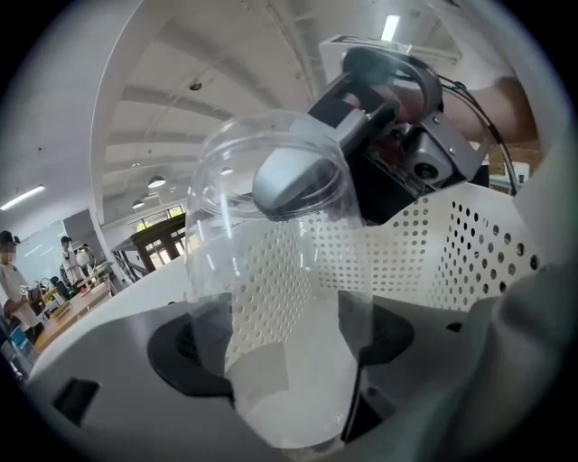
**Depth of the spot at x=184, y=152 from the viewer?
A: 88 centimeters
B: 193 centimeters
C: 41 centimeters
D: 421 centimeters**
D

